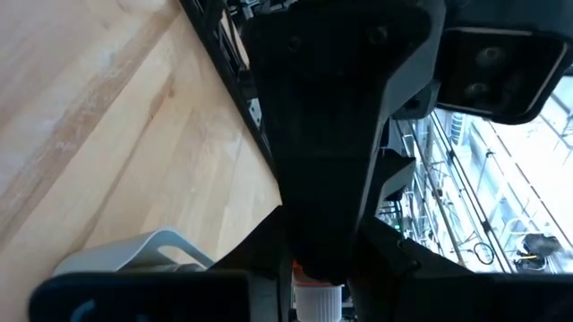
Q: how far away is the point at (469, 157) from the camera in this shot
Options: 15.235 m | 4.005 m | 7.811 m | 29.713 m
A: 4.005 m
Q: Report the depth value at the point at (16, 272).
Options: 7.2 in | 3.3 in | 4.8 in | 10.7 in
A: 7.2 in
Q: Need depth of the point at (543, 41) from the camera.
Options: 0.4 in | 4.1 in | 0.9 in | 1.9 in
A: 4.1 in
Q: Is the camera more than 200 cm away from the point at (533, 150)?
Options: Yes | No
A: Yes
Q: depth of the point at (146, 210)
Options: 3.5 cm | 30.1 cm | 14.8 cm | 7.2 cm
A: 30.1 cm
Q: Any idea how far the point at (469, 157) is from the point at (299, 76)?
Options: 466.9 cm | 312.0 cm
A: 466.9 cm
